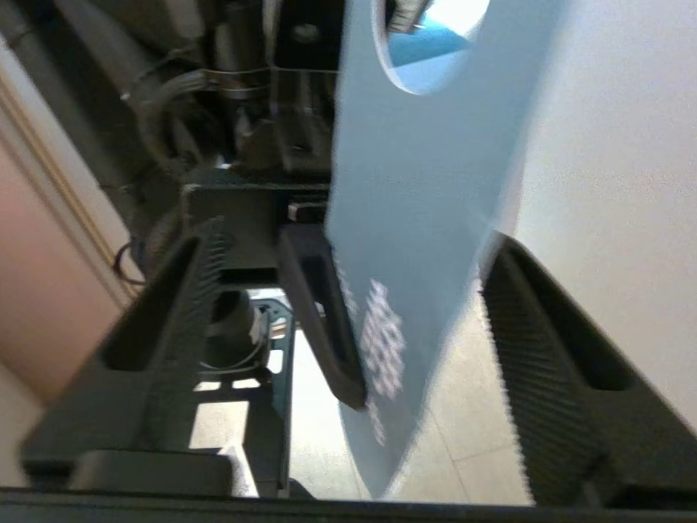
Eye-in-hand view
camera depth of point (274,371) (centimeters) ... 53
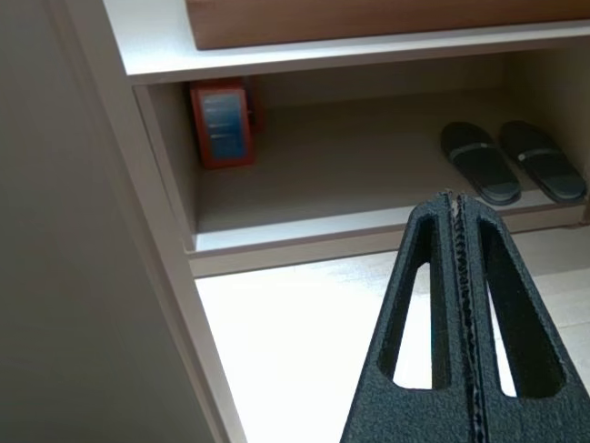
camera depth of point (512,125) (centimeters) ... 128
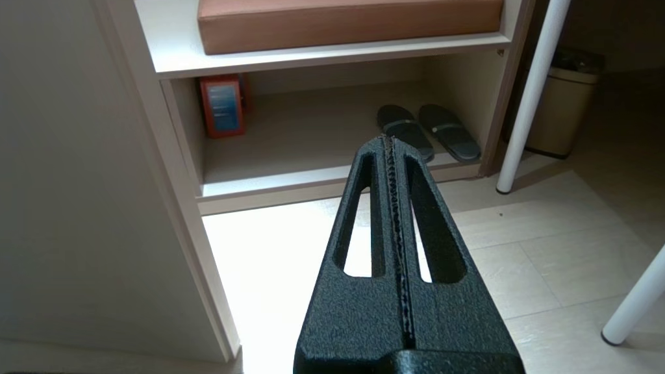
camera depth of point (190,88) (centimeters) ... 112
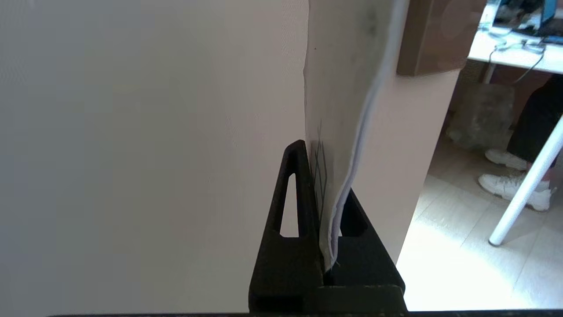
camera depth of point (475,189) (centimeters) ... 138
